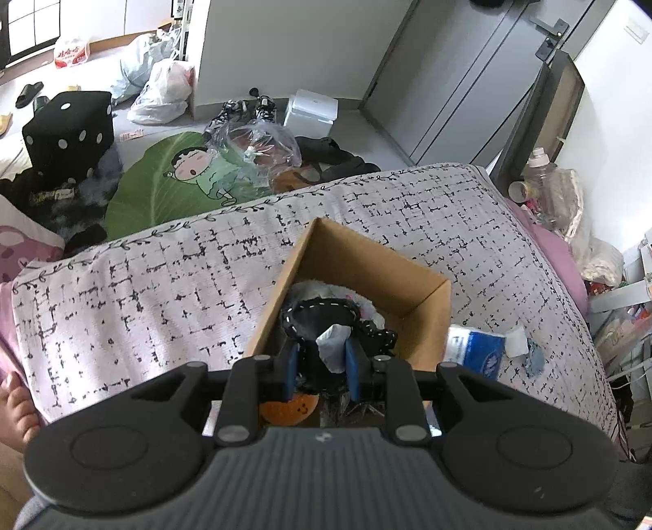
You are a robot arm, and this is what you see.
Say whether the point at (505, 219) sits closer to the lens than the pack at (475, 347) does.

no

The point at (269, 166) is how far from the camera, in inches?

38.3 in

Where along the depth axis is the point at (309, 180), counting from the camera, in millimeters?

1053 mm

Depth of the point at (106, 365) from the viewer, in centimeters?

22.0 cm

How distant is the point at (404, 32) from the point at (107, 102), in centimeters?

130.5 cm

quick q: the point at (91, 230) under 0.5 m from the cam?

no

